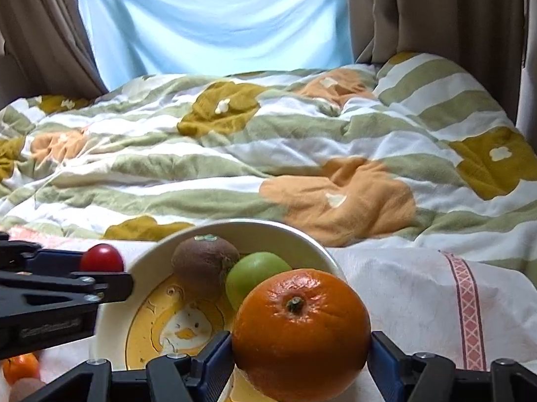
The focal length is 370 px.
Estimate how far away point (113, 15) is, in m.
1.22
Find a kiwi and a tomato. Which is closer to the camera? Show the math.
Kiwi: at (203, 261), depth ≈ 27.9 cm
Tomato: at (17, 367), depth ≈ 23.7 cm
Compare the depths: 23.7 < 27.9
Closer: tomato
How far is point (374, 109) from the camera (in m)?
0.78
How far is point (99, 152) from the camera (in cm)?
90.9
